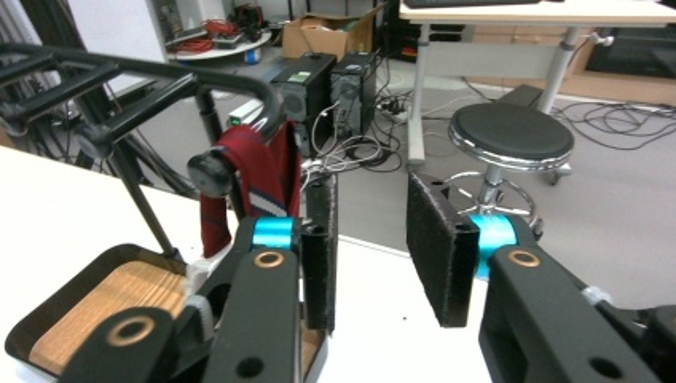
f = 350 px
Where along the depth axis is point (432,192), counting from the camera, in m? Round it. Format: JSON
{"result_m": 0.09}
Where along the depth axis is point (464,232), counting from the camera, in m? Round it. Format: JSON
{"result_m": 0.07}
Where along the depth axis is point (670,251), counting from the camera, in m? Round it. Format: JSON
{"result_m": 1.13}
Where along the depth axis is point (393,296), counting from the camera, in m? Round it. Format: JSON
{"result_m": 0.28}
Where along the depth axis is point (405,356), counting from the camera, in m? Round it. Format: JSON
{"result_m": 0.24}
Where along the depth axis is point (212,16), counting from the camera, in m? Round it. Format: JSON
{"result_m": 2.56}
